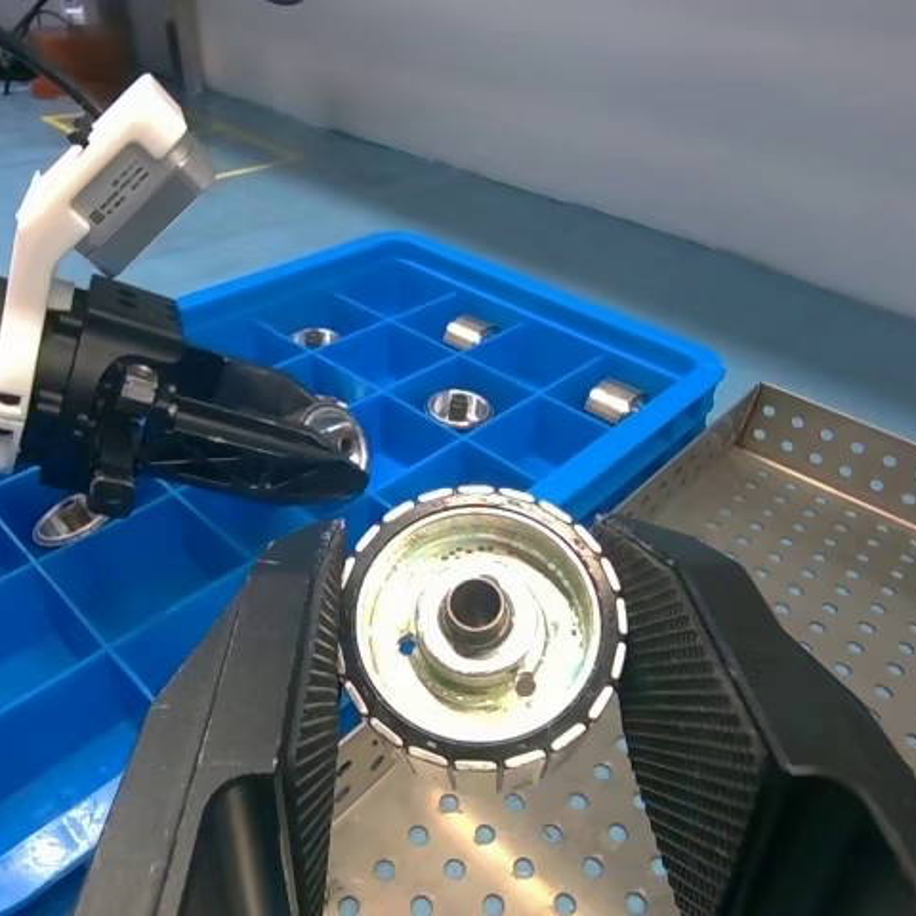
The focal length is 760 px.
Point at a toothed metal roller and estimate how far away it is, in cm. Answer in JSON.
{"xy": [481, 621], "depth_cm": 8.4}
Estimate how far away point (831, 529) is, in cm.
36.4
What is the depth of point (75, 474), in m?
0.243
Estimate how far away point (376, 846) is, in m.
0.238
